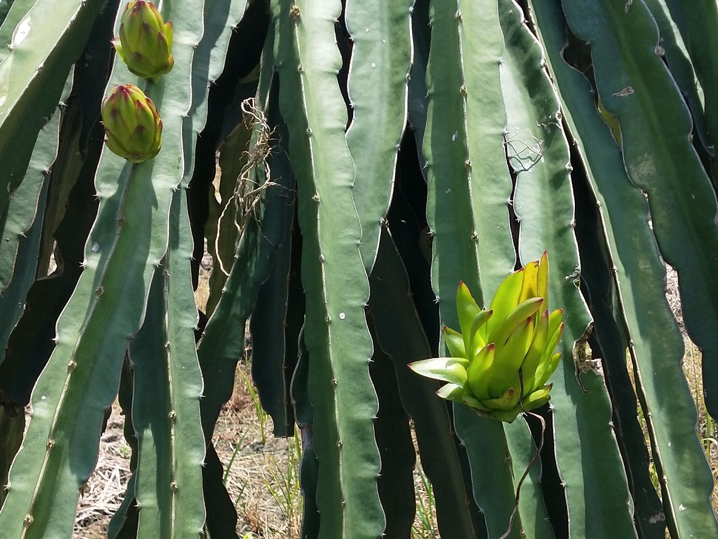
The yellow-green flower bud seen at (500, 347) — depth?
0.823 m

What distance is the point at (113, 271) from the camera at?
0.941 m

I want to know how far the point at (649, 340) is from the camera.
0.967 m

